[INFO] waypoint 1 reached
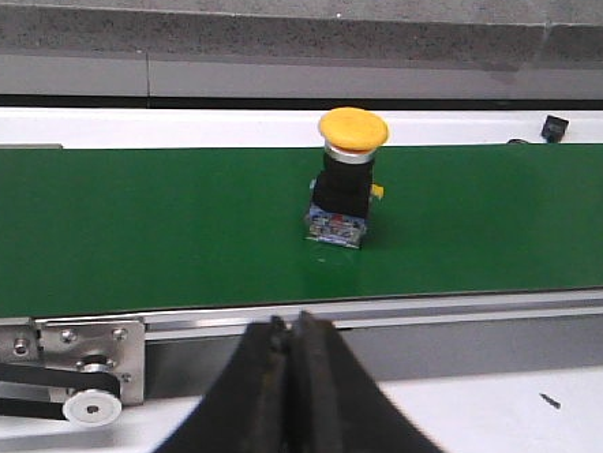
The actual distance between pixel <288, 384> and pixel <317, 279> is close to 10.5 inches.
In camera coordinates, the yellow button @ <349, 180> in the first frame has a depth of 14.5 inches.
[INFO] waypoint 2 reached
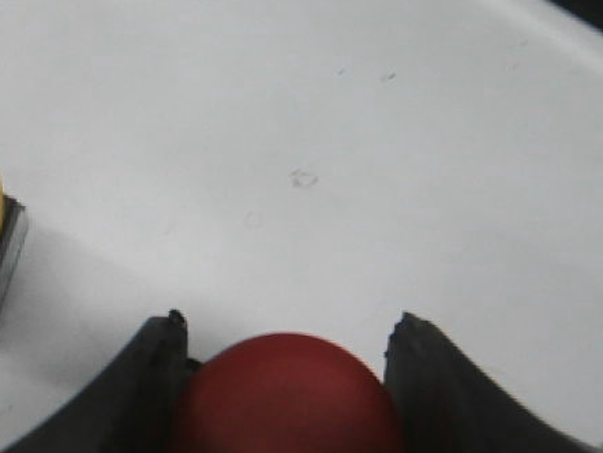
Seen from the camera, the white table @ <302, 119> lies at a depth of 9.3 inches.
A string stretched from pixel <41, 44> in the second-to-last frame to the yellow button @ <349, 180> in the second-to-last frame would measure 13.5 inches.
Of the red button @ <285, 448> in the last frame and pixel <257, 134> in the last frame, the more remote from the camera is pixel <257, 134> in the last frame.
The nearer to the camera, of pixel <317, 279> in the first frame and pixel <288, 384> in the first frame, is pixel <288, 384> in the first frame.
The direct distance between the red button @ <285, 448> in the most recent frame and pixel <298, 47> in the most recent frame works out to 6.7 inches.
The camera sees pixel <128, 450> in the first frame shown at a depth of 14.0 inches.
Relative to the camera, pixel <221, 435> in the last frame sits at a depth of 4.1 inches.
